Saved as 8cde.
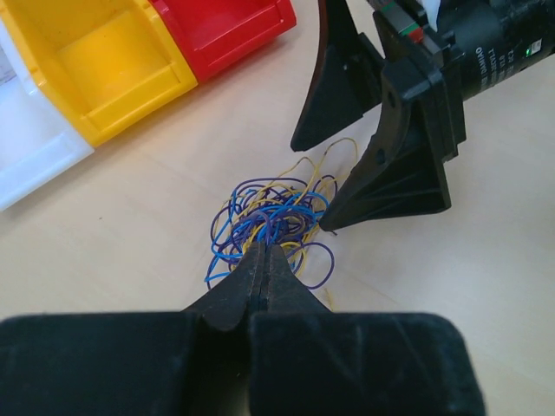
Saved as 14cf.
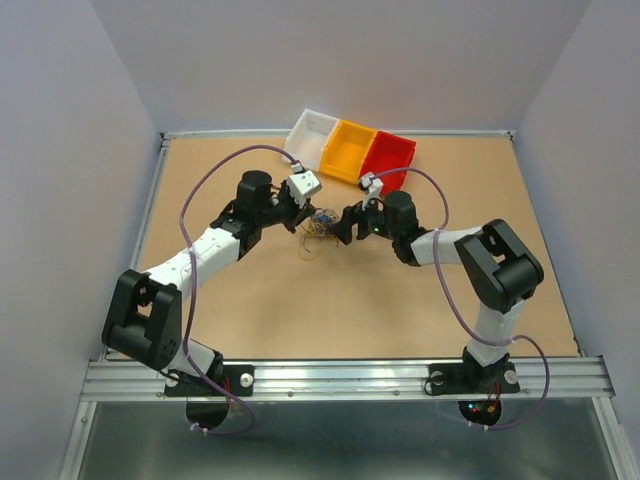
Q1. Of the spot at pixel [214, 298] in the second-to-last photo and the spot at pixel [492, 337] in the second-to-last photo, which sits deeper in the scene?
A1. The spot at pixel [492, 337] in the second-to-last photo.

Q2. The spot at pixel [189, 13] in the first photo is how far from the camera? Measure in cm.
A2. 39.3 cm.

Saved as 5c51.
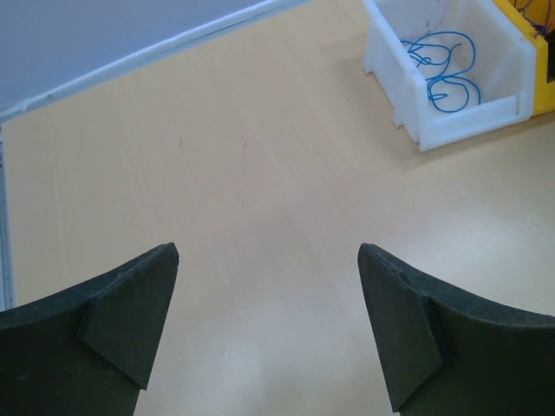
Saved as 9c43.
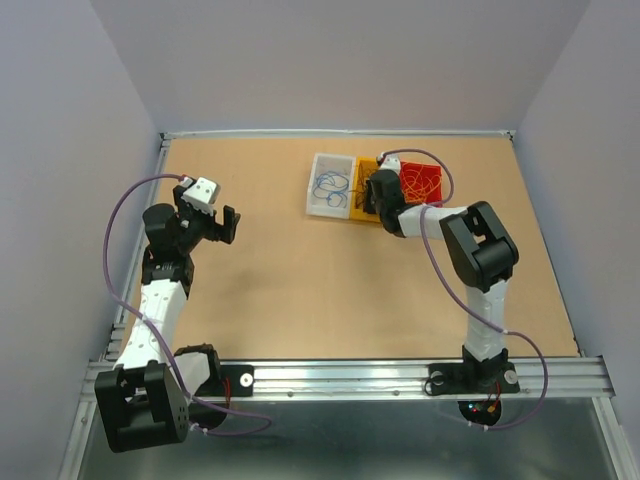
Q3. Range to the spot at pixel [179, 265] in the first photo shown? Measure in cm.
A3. 31.2 cm.

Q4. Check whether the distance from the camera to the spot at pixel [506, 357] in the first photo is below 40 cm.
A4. Yes.

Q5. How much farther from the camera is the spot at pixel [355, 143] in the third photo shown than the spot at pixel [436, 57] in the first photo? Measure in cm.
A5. 25.4 cm.

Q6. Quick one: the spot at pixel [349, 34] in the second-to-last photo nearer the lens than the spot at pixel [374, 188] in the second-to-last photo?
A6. No.

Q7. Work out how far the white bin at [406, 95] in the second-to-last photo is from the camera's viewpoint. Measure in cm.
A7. 35.9 cm.

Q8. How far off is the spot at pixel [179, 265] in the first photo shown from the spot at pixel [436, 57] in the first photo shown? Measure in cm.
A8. 26.1 cm.

